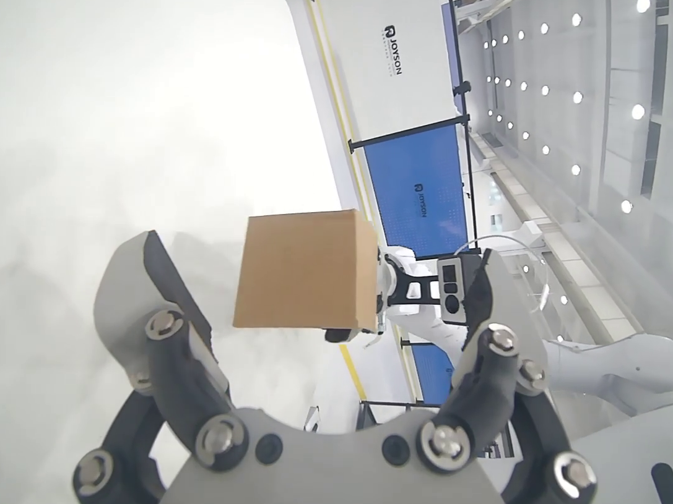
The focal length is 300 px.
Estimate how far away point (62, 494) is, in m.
0.148
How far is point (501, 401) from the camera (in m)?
0.068
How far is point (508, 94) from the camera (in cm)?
608.2
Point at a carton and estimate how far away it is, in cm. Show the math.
Location: (304, 270)
Opposite edges: (305, 327), (313, 212)
Size in the image = √((313 - 305)² + (327 - 212)²) = 115 px
Physical size ≈ 7.8 cm
Depth = focal length · physical size / size in the image = 300 · 7.8 / 115 = 20.3 cm
